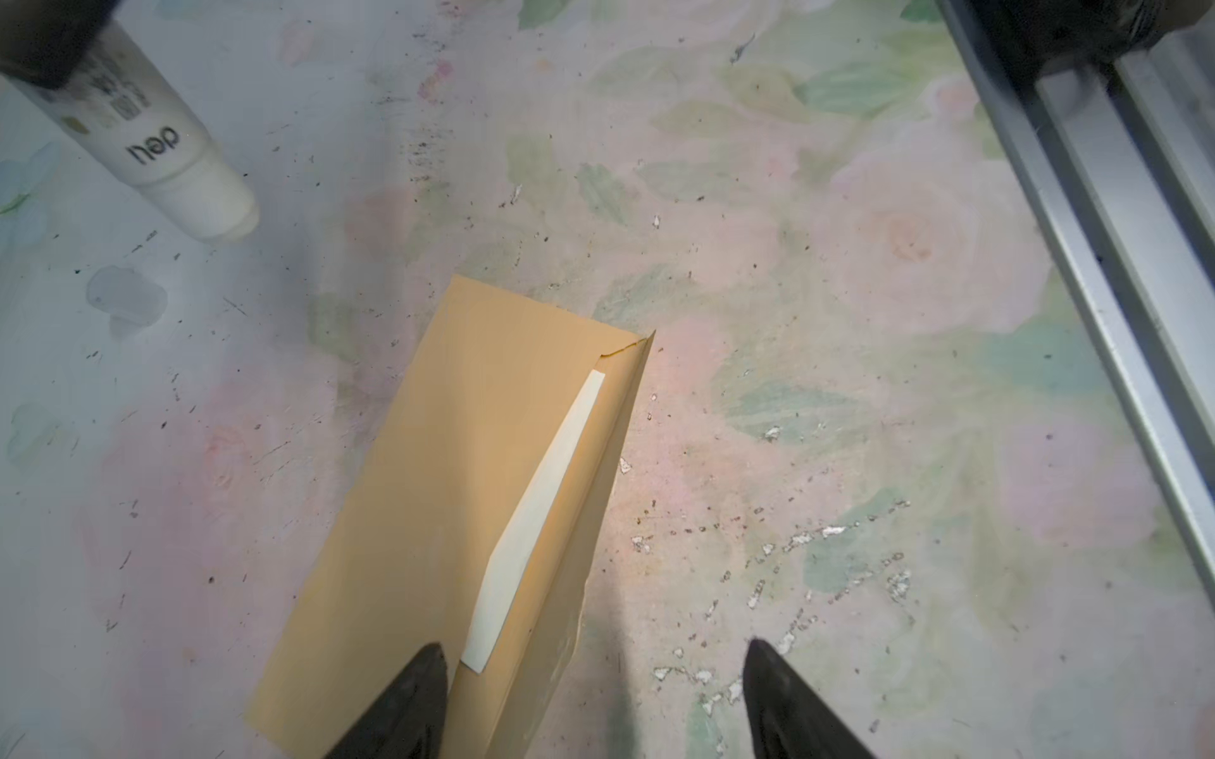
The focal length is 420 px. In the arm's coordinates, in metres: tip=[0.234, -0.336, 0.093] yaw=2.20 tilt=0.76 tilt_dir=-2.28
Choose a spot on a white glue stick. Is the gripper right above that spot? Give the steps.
White glue stick: pixel (116, 106)
Going straight down, the gripper lands at: (630, 606)
Offset right in the image ≈ -0.101 m
Offset up in the image ≈ 0.117 m
Image right, in the arm's axes = (cos(yaw), sin(yaw)) = (cos(2.20), sin(2.20)) = (-0.589, 0.808)
Image up, in the arm's axes = (-sin(yaw), cos(yaw)) = (-0.808, -0.589)
Move = offset right × image right + offset up × image up = -0.101 × (-0.589, 0.808) + 0.117 × (-0.808, -0.589) = (-0.035, -0.151) m
Target = tip + move = (0.234, -0.336) + (-0.035, -0.151) = (0.199, -0.487) m
Length of the move = √((-0.035)² + (-0.151)²) = 0.155 m
Lined up (within 0.02 m)? 0.155 ≥ 0.02, so no
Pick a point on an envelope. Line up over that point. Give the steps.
Envelope: pixel (508, 359)
Going straight down, the gripper lands at: (630, 606)
Offset right in the image ≈ -0.058 m
Offset up in the image ≈ 0.105 m
Image right, in the arm's axes = (cos(yaw), sin(yaw)) = (cos(2.20), sin(2.20)) = (-0.589, 0.808)
Image up, in the arm's axes = (-sin(yaw), cos(yaw)) = (-0.808, -0.589)
Move = offset right × image right + offset up × image up = -0.058 × (-0.589, 0.808) + 0.105 × (-0.808, -0.589) = (-0.051, -0.109) m
Target = tip + move = (0.234, -0.336) + (-0.051, -0.109) = (0.183, -0.445) m
Length of the move = √((-0.051)² + (-0.109)²) = 0.120 m
Lined up to begin with (within 0.02 m)? 0.120 ≥ 0.02, so no
